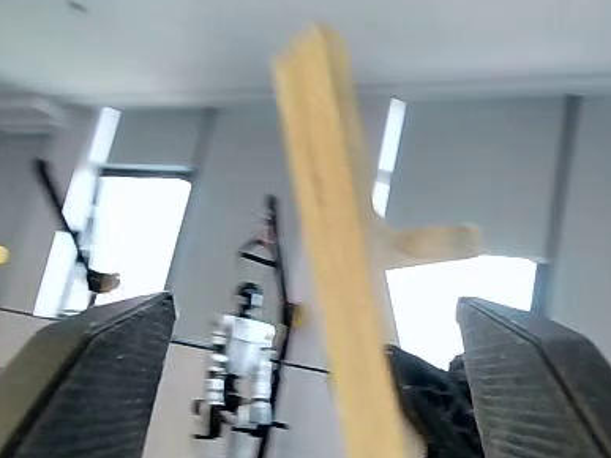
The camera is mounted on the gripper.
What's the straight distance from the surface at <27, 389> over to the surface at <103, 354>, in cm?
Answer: 1.2 cm
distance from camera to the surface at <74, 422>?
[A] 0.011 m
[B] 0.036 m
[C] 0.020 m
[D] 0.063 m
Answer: [D]
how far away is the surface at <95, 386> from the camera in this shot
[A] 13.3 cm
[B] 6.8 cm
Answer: [B]
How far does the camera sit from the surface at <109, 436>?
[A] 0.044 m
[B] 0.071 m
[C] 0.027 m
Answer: [B]
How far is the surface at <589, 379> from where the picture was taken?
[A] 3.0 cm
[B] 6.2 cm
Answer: [B]
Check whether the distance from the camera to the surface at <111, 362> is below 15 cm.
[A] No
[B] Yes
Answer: [B]
